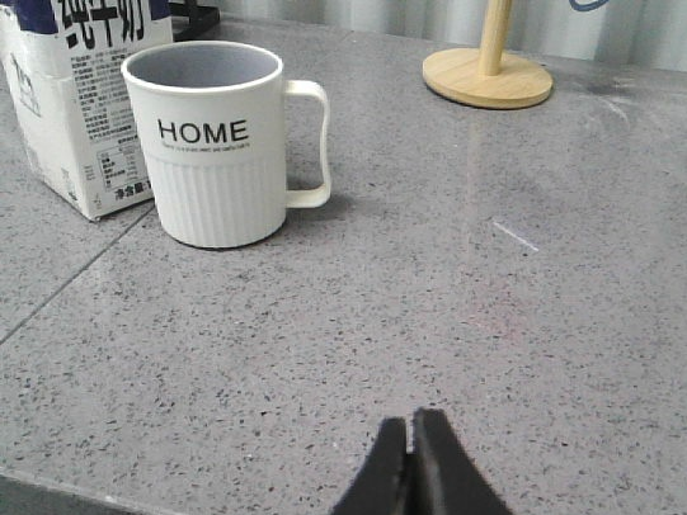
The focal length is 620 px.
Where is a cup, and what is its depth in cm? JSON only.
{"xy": [207, 98], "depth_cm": 30.7}
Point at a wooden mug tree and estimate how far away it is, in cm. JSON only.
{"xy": [484, 76], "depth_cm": 59.7}
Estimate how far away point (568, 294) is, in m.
0.352
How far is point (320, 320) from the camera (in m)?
0.321
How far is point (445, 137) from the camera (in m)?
0.511
